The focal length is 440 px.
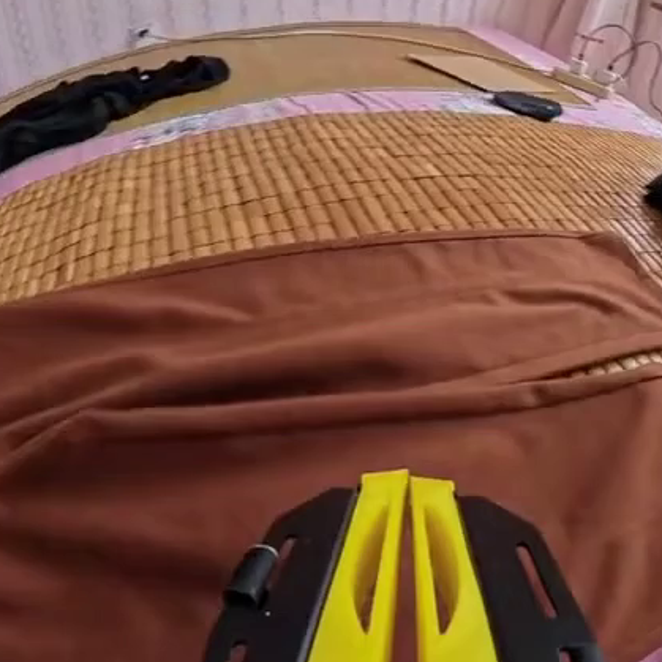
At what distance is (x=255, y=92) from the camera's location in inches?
38.82

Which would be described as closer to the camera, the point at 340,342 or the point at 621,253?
the point at 340,342

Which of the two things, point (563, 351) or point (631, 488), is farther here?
point (563, 351)

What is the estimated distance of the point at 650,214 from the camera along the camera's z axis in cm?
68.2

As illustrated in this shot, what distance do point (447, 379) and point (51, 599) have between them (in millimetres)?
376

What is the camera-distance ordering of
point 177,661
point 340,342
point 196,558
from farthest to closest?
point 340,342
point 196,558
point 177,661

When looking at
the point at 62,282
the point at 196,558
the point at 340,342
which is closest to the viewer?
the point at 196,558

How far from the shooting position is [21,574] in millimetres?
260

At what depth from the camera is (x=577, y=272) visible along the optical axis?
20.91 inches

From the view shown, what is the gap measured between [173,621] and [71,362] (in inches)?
10.72

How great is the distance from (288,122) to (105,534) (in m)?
0.77

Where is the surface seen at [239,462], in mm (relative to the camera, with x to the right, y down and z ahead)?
(-72, 96, 328)

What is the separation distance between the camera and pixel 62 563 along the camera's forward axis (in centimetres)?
26.9

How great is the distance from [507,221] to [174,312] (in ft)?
1.47

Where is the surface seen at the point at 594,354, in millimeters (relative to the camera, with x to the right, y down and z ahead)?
(280, 11, 426)

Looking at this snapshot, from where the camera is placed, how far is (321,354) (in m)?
0.40

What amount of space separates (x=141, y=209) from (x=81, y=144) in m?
0.41

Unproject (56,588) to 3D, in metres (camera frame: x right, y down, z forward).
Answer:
(-0.212, 0.166, 0.258)

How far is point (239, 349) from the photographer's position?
1.379 feet

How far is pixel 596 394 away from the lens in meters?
0.39

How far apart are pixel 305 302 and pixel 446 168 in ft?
1.28

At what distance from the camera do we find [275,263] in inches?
20.47

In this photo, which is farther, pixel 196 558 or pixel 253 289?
pixel 253 289
